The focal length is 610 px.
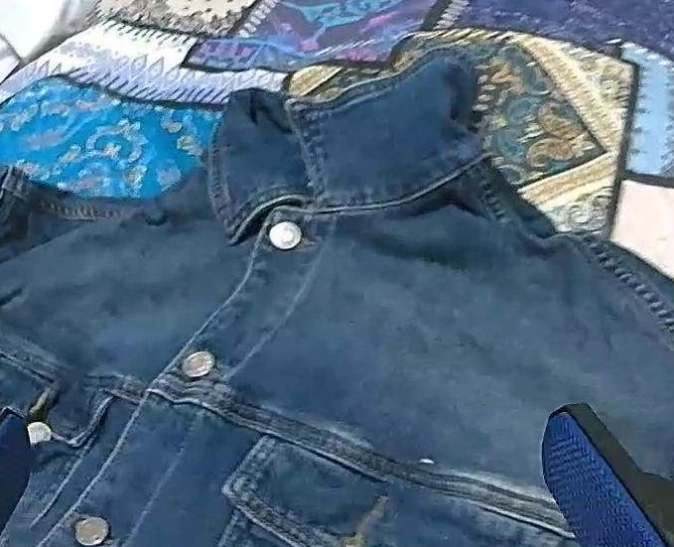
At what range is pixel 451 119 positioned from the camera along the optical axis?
315mm

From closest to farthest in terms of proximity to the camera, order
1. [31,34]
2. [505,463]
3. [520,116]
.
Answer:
[505,463]
[520,116]
[31,34]

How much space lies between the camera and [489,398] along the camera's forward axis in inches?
10.22

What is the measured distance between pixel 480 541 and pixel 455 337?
0.10m

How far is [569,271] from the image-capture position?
28.9cm

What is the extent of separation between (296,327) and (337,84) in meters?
0.19

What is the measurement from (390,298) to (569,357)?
9.7cm

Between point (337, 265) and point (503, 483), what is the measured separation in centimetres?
15.9

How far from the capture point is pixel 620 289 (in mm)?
278

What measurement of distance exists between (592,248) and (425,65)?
137mm

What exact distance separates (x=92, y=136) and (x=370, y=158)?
269 millimetres

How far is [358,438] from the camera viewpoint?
0.26 meters

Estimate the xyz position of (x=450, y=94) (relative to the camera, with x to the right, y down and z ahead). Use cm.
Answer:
(6.2, -9.6, 31.8)

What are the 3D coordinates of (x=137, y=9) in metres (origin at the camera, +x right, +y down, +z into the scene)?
(-0.205, -0.274, 0.568)

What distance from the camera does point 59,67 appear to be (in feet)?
1.79

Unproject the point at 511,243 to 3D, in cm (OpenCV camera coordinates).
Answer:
(9.0, -1.4, 30.5)

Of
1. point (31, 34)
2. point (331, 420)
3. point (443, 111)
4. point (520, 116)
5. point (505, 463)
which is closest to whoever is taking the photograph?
point (505, 463)

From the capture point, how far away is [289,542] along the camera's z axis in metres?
0.23

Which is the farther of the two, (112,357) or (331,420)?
(112,357)

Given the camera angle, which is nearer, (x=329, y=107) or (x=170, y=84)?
(x=329, y=107)

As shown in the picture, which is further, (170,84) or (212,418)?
(170,84)

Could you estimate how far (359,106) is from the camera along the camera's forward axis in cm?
35.9

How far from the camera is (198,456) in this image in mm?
269
